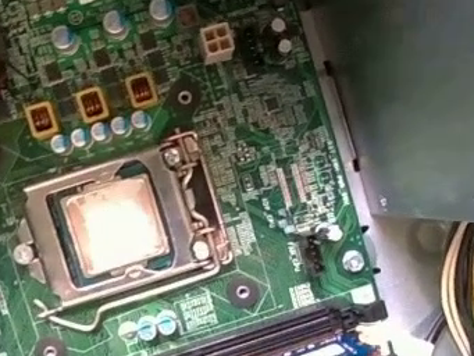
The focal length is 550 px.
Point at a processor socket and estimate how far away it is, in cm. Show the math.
Position in the image: (129, 223)
Edge pixels: (29, 268), (216, 204)
Size in pixels = √((216 − 29)² + (268 − 204)²) = 198 px
Physical size ≈ 7.2 cm
Depth = focal length × physical size / size in pixels = 550 × 7.2 / 198 = 20.0 cm
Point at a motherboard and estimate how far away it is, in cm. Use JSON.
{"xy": [46, 187], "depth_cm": 19.6}
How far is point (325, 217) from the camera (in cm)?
20.6
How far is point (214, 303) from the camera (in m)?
0.206
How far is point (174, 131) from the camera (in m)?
0.199
